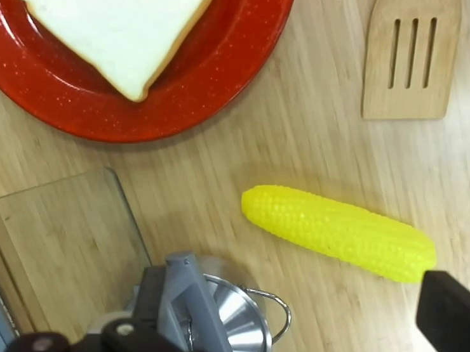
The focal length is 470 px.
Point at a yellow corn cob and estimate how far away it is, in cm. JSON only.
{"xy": [339, 233], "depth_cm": 34.9}
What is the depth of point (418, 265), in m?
0.344
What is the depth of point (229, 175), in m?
0.385
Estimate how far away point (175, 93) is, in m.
0.353
